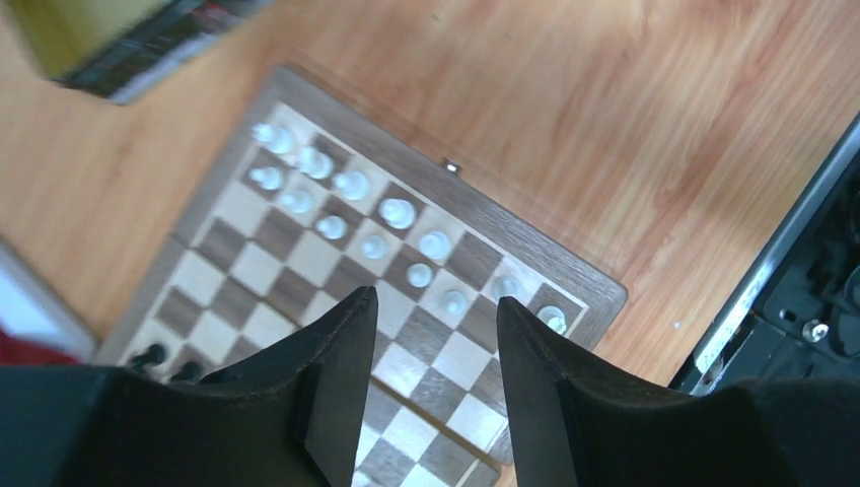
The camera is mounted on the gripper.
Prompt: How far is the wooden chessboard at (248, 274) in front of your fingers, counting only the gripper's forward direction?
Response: Approx. 98 mm.

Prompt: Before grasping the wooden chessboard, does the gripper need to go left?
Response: Yes

